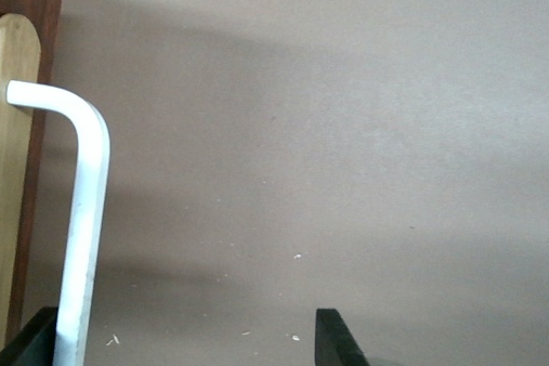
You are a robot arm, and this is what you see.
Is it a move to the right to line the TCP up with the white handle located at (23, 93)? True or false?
False.
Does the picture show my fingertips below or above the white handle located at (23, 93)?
Below.
